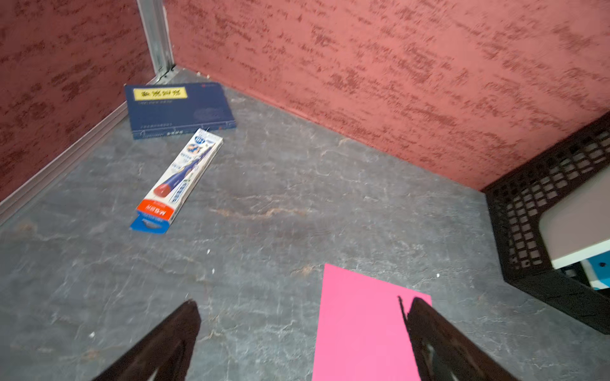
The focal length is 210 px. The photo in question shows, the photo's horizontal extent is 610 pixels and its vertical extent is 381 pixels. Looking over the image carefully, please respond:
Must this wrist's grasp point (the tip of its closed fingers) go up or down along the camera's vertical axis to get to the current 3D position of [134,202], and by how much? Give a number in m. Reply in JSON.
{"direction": "up", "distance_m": 0.032}

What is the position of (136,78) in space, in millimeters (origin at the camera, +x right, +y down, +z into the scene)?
(-380, -236, 486)

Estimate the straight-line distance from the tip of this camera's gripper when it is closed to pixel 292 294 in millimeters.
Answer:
253

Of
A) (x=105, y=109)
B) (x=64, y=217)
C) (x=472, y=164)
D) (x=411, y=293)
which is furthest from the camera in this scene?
(x=472, y=164)

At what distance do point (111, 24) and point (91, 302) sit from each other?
441 mm

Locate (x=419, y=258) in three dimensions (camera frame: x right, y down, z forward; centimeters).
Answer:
(23.4, 13.1, 43.0)

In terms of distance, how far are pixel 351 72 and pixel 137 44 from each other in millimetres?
464

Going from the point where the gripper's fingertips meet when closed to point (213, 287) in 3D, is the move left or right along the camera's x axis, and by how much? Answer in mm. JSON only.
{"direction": "left", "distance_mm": 126}

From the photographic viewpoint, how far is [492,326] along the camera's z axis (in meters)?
0.399

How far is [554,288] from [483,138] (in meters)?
0.320

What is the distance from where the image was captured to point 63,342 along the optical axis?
233mm

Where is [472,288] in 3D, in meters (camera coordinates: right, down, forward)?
(0.343, 0.189, 0.431)

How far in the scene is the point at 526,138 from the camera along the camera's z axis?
49.5 centimetres

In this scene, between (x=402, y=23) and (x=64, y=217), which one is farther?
(x=402, y=23)

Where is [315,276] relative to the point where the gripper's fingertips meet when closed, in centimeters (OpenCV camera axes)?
(2.0, 8.3, 25.6)

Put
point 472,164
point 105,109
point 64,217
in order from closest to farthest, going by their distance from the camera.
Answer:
point 64,217 < point 105,109 < point 472,164

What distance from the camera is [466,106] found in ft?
1.543

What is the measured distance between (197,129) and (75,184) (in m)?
0.199

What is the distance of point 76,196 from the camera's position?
0.310 metres

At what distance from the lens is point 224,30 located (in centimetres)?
46.4

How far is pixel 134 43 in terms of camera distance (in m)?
0.451

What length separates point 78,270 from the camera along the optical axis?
26.9 centimetres

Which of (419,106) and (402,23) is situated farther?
(419,106)

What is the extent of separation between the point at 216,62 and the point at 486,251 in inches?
30.13

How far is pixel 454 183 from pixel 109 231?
75.5cm

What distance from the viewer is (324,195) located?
0.443 m
